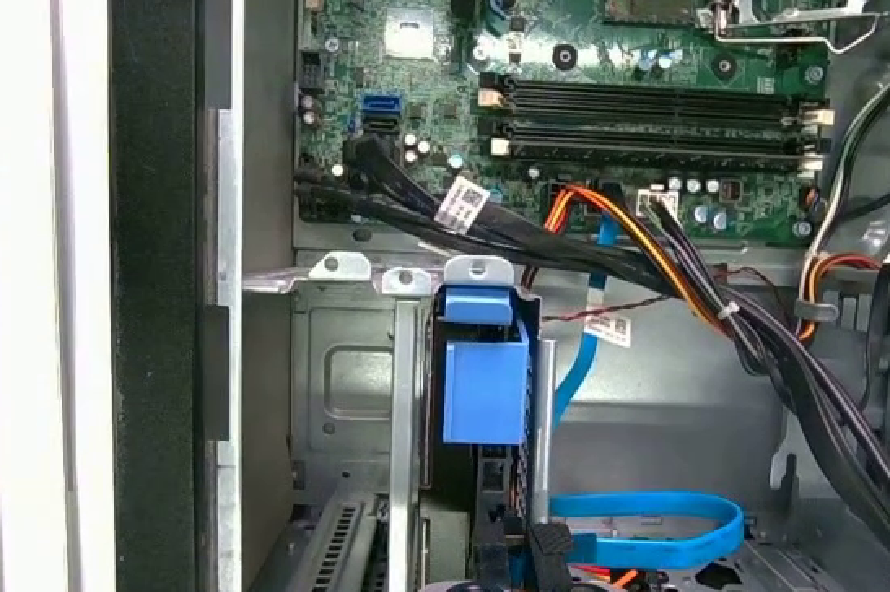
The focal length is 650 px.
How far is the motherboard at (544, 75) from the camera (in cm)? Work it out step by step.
Actual size ≈ 24.4 cm
Edges: (298, 75), (825, 75)
Apparent size = 825 − 298 = 527 px
Depth = focal length × actual size / apparent size = 650 × 24.4 / 527 = 30.1 cm
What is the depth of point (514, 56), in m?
0.294
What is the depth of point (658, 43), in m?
0.298
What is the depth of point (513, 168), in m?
0.297
